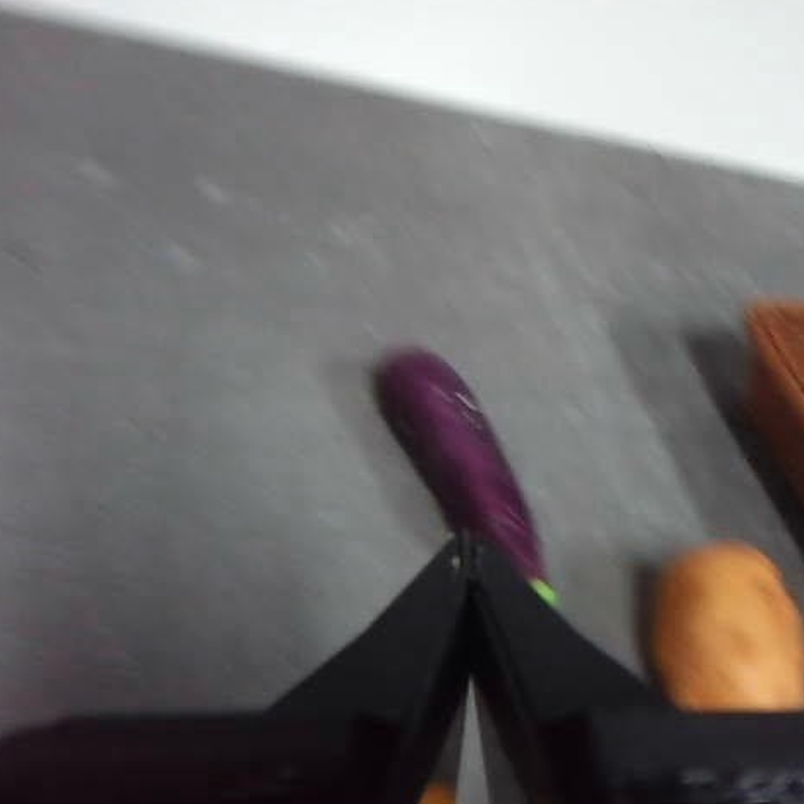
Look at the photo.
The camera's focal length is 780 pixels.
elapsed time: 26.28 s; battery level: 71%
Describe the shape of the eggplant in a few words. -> Long with a rounded end
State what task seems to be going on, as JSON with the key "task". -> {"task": "reaching toward an eggplant, probably to pick it up"}
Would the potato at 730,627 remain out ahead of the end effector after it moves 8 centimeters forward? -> Yes.
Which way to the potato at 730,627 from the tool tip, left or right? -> right
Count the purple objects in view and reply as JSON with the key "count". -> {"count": 1}
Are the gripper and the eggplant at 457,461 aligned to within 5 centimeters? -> No.
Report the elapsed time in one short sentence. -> The elapsed time is 26.28 s.
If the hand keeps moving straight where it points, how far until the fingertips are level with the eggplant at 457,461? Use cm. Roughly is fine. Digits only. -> 22
